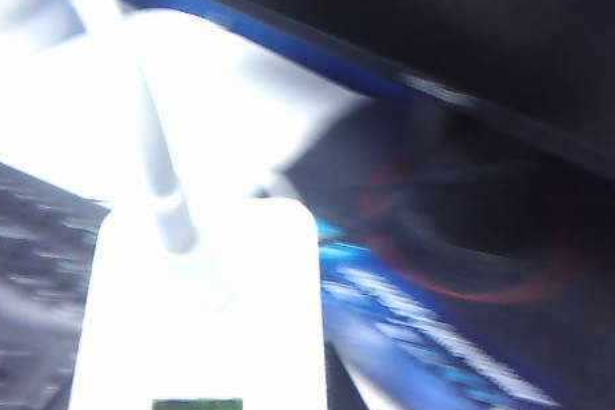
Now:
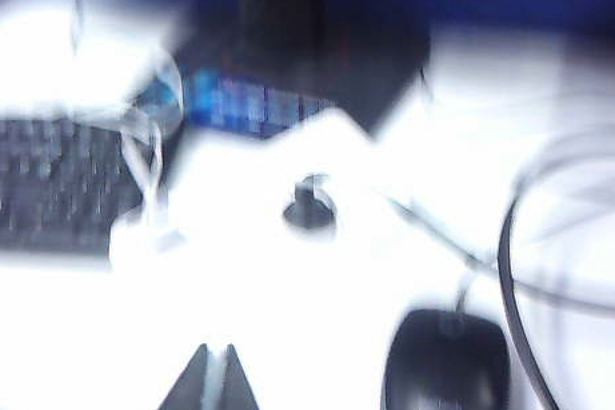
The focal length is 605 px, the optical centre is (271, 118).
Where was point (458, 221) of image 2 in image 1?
out of view
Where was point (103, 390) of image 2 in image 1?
out of view
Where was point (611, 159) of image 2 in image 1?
out of view
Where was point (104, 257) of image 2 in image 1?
out of view
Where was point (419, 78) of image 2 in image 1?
out of view
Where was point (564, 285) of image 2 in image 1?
out of view
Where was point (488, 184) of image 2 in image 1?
out of view
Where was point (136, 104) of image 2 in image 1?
hidden
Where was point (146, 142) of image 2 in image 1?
hidden
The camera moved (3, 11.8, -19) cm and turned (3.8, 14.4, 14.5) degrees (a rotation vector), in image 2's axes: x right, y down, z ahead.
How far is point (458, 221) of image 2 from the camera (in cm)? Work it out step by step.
Match in image 1: out of view, so can't triangulate
Estimated depth ≈ 41.9 cm
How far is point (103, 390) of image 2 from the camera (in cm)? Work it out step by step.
Match in image 1: out of view, so can't triangulate
Estimated depth ≈ 35.1 cm
